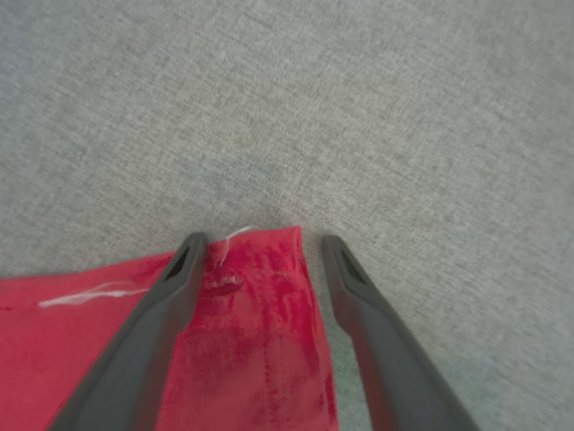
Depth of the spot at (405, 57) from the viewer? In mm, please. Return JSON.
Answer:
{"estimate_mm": 101}
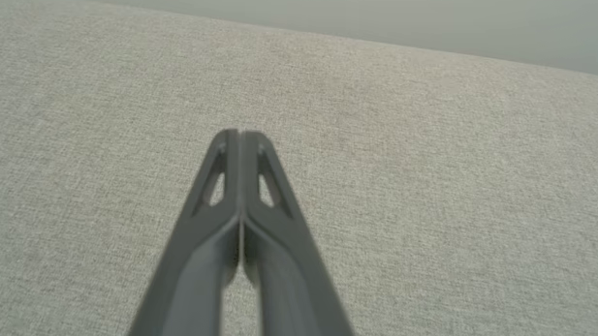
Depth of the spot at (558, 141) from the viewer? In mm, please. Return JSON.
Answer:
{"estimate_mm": 373}
